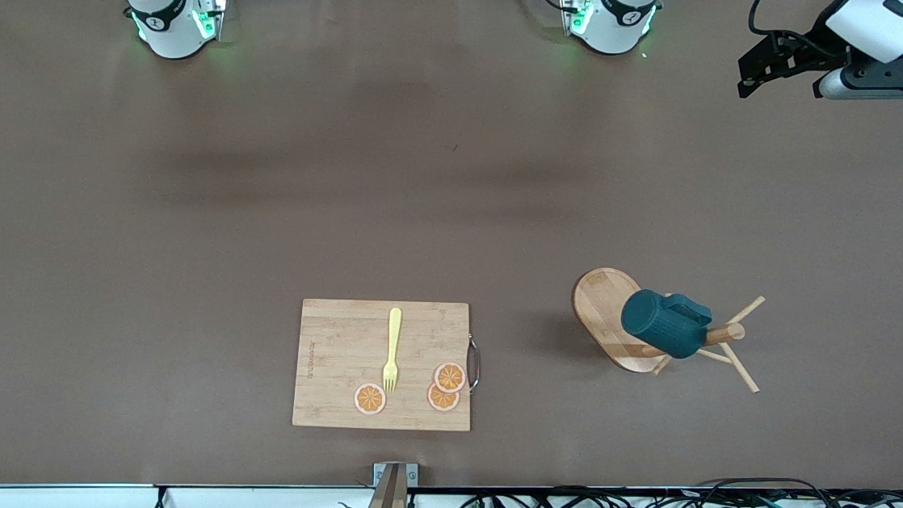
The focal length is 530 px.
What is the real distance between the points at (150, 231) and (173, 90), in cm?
35.1
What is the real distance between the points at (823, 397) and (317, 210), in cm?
103.5
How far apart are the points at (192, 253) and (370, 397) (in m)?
0.477
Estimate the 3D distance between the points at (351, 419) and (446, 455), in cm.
18.4
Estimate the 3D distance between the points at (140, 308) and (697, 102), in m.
1.304
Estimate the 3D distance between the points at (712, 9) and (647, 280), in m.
0.737
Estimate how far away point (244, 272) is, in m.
1.103
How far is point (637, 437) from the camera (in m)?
0.976
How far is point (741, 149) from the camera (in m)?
1.185
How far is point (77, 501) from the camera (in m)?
0.960
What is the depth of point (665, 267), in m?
1.087
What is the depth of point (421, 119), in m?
1.223
